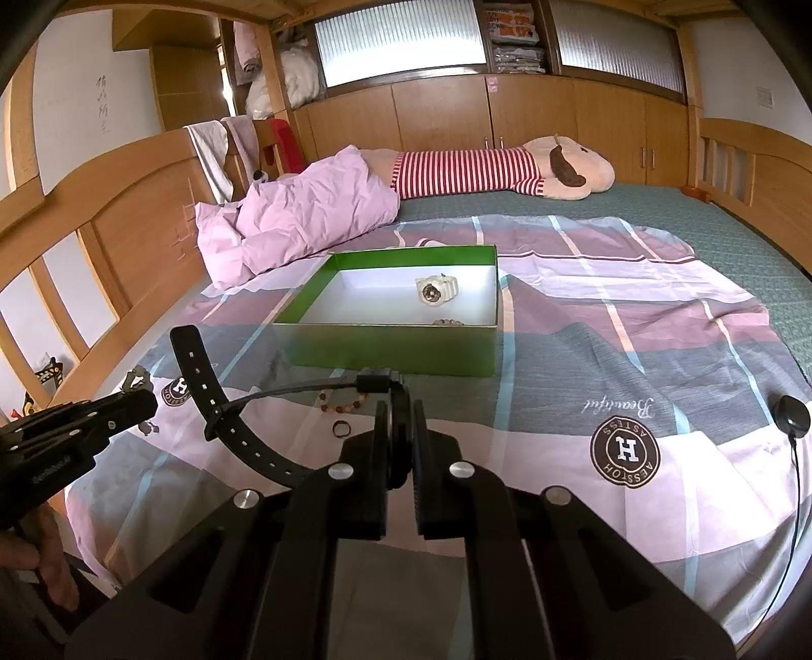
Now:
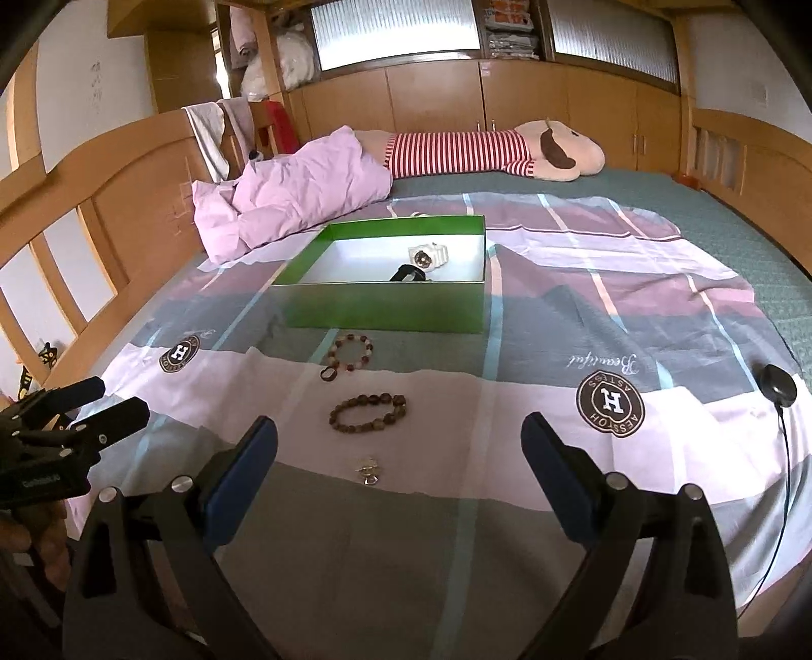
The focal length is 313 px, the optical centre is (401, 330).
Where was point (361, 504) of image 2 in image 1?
[367, 560]
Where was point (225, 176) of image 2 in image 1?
[229, 197]
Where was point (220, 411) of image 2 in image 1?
[223, 454]
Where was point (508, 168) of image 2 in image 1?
[518, 187]
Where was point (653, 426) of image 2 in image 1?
[667, 474]
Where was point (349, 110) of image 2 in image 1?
[355, 127]
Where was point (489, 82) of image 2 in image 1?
[496, 97]
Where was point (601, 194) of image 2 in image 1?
[613, 213]
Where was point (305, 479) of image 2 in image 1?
hidden
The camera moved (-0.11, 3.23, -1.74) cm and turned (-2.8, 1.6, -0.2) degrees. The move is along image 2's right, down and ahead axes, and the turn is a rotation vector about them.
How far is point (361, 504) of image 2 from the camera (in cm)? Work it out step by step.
Match in image 1: (367, 560)
Lens distortion: too large to triangulate
Depth by eye ≈ 22.4 cm
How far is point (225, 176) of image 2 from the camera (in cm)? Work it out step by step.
Match in image 1: (229, 197)
Lens distortion: too large to triangulate
Depth by eye ≈ 76.4 cm
